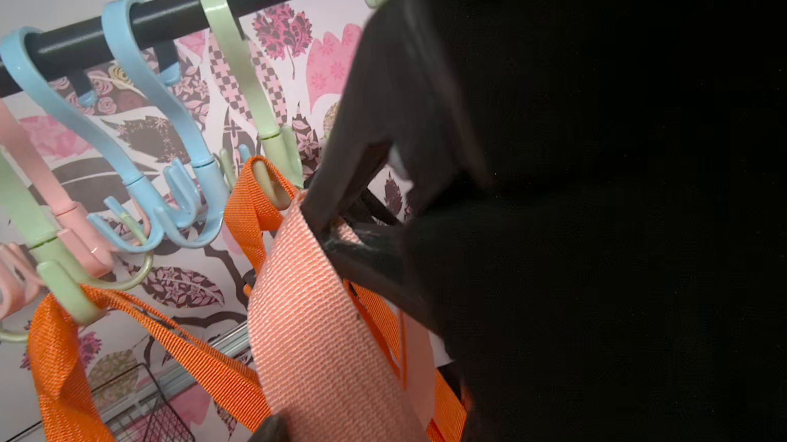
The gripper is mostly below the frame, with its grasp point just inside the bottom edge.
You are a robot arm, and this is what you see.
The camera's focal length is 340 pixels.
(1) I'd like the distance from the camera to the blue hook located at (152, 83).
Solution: approximately 0.181 metres
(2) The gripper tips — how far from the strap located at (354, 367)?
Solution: approximately 0.021 metres
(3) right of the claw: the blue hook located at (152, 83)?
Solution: no
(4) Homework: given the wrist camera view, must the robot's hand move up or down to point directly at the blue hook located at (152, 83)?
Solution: up
